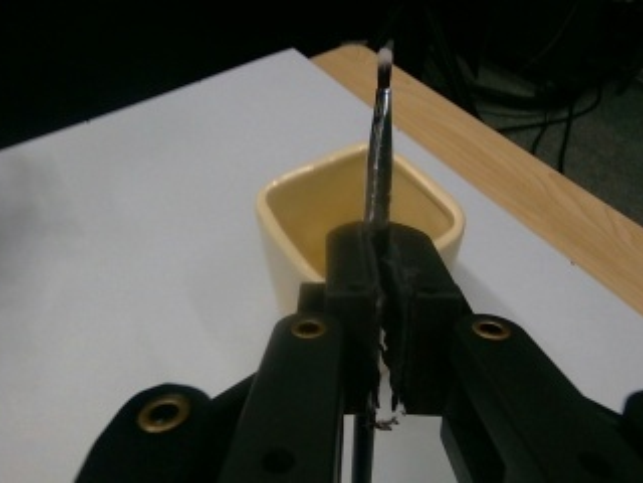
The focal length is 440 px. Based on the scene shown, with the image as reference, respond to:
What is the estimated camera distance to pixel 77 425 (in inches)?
10.27

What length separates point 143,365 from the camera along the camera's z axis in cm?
28.3

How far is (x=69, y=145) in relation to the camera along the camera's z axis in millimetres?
430

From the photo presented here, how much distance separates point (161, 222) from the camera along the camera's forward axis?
362 millimetres

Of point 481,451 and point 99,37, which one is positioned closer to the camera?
point 481,451

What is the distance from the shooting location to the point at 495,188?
0.397 meters

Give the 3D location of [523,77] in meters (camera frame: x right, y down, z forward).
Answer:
(0.730, -0.592, 1.554)

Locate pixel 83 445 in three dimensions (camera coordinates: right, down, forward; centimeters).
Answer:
(-13.7, 11.8, 25.4)

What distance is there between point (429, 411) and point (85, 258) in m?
0.331

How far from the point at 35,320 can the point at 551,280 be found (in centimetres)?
36.6

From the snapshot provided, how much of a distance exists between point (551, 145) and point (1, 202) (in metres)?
1.444

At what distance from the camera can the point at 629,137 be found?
1379mm

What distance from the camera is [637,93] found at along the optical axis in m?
1.526

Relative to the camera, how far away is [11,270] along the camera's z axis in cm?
33.6

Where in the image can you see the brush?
[382, 131]

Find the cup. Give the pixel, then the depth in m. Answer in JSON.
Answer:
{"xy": [308, 214], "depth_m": 0.251}

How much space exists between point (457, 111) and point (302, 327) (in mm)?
450

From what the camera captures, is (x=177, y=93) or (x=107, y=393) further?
(x=177, y=93)

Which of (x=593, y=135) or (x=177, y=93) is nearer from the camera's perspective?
(x=177, y=93)
